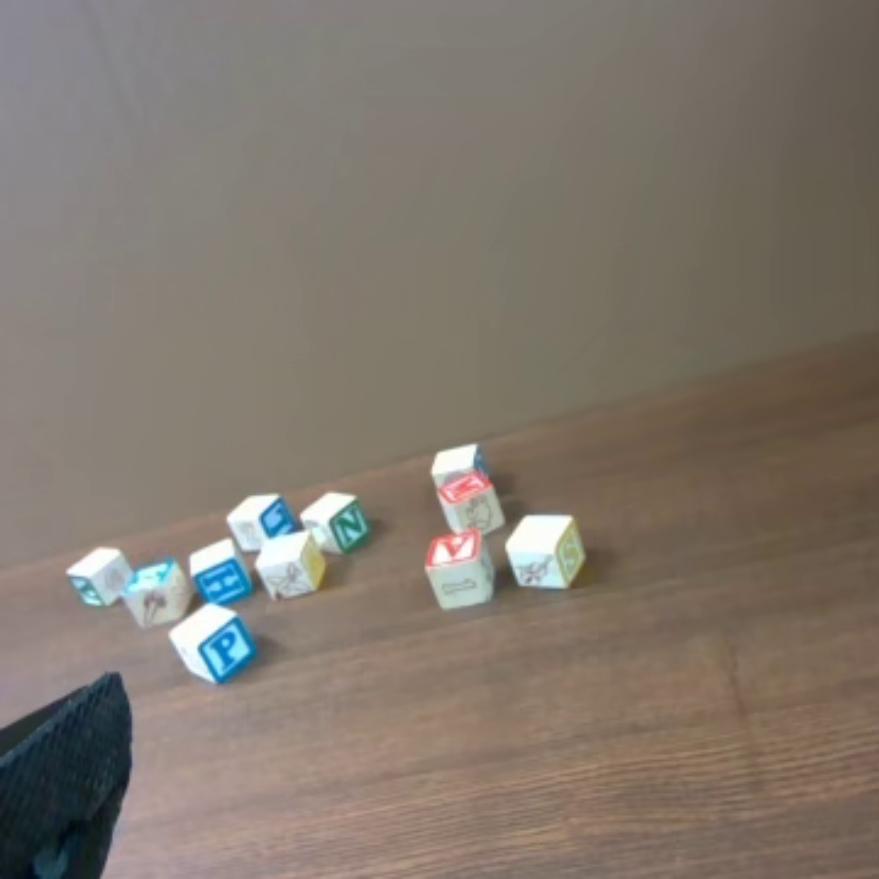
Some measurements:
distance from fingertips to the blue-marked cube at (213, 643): 39.9 cm
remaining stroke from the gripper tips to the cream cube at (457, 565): 29.9 cm
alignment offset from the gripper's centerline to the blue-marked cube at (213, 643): 17.1 cm to the left, 22.0 cm down
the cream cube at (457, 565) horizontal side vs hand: left
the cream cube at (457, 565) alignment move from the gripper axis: 3.2 cm to the left, 17.6 cm down
